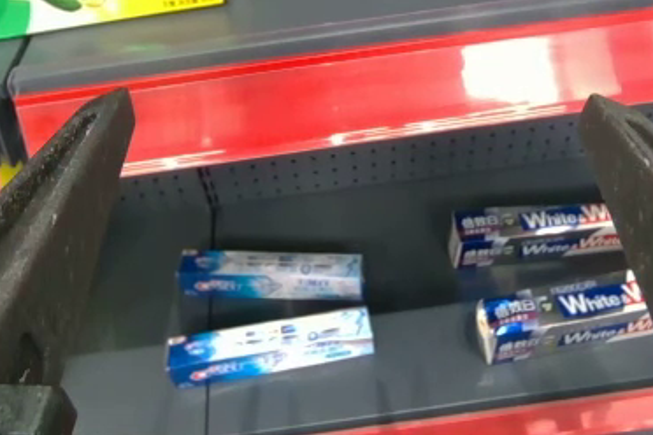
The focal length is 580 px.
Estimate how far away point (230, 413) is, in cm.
52.4
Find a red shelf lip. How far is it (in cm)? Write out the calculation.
Location: (246, 111)
Endpoints: (443, 38), (455, 126)
Size in pixels = sqrt((455 - 443)^2 + (126 - 38)^2) = 89 px
True size: about 4.0 cm
Depth = focal length * true size / size in pixels = 580 * 4.0 / 89 = 26.1 cm
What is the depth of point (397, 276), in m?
0.619
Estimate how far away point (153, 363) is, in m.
0.562
